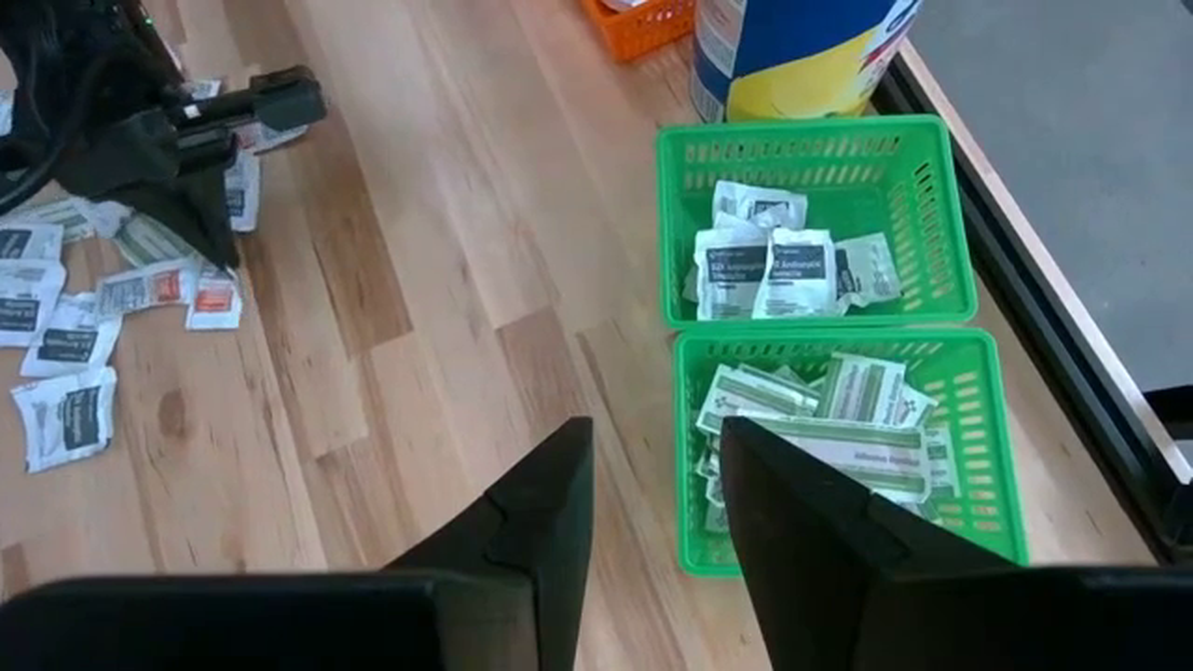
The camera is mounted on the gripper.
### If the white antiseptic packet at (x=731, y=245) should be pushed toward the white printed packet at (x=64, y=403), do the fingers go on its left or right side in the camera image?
Right.

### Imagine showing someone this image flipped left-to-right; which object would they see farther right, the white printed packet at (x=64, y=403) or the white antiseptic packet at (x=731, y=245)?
The white printed packet.

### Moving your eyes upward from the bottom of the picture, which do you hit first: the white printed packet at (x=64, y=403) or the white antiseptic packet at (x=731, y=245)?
The white printed packet.

